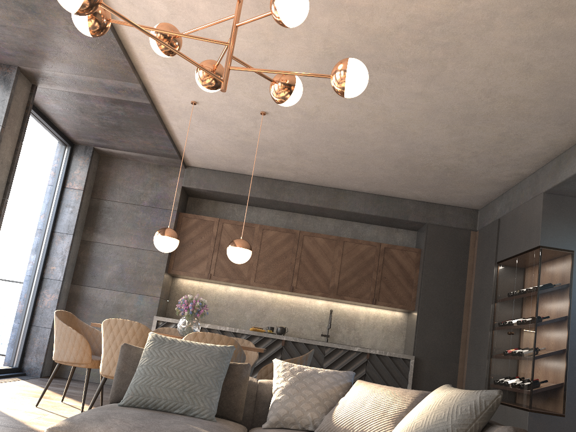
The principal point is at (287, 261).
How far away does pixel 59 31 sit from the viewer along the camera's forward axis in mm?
3980

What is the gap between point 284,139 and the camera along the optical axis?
551 centimetres

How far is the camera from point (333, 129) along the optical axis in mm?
5068

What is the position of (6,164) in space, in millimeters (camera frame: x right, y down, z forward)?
(-2702, -931, 4768)

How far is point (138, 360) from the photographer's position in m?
2.91

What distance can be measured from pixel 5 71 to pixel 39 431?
10.9ft

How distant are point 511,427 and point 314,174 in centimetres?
527

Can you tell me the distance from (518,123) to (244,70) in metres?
2.92

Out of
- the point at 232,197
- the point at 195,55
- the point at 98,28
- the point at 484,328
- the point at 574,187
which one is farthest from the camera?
the point at 232,197

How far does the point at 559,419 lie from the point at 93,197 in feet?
20.0

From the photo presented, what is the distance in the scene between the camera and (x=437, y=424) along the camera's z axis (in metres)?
1.61

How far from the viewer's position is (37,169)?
5.82 m

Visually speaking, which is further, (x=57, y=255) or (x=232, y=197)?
(x=232, y=197)

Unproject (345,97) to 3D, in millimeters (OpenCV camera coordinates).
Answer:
(292, -832, 2514)

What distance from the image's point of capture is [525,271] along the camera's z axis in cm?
523

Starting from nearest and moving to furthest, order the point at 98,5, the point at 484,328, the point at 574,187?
1. the point at 98,5
2. the point at 574,187
3. the point at 484,328

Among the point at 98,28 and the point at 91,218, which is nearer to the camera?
the point at 98,28

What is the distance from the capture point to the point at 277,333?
6.75 metres

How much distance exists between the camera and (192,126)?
218 inches

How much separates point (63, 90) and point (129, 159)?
6.04 ft

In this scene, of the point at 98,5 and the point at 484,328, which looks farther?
the point at 484,328

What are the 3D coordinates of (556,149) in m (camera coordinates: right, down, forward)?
(2.58, -1.08, 4.77)

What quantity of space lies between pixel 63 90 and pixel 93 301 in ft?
8.95
